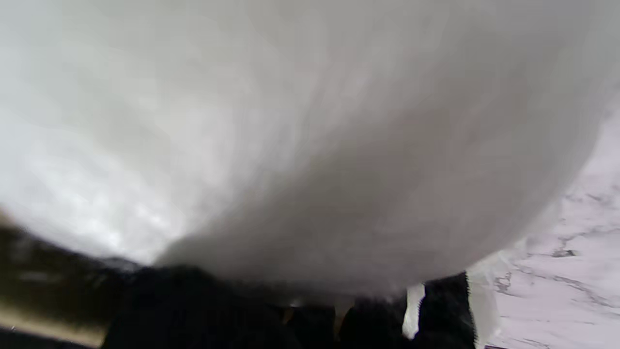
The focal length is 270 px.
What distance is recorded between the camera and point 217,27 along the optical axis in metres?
0.073

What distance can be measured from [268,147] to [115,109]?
43 mm

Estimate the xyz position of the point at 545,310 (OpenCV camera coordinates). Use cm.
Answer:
(22.7, 11.8, 24.5)

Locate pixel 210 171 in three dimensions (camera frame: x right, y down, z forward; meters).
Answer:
(-0.028, -0.004, 0.078)

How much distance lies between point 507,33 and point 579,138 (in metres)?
0.052

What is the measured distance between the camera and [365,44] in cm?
7.7

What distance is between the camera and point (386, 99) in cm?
8.3

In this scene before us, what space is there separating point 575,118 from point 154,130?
13.3 cm

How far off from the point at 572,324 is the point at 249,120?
0.357m

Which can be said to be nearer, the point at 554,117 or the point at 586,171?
the point at 554,117

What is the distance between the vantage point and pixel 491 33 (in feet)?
0.240

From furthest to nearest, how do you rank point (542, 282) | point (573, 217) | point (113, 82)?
1. point (542, 282)
2. point (573, 217)
3. point (113, 82)

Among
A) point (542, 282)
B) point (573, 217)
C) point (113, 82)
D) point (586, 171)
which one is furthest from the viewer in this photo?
point (542, 282)

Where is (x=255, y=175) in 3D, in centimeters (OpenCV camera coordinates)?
(-1.5, -0.3, 8.1)

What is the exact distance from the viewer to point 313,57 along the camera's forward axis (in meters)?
0.078

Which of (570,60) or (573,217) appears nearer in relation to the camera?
(570,60)

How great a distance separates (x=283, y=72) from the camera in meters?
0.078

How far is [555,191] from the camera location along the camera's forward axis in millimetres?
116

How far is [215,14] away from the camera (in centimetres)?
7.4

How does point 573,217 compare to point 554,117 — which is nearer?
point 554,117

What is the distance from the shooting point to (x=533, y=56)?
0.075m
